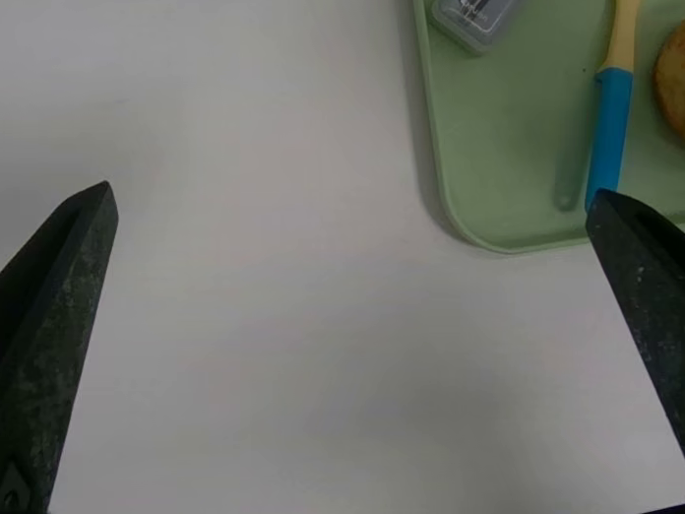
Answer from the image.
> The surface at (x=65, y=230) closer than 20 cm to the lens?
yes
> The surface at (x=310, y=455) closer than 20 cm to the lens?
no
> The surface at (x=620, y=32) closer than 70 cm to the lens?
yes
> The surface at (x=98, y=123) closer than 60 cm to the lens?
yes
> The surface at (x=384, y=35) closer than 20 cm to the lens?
no
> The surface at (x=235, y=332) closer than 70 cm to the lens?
yes
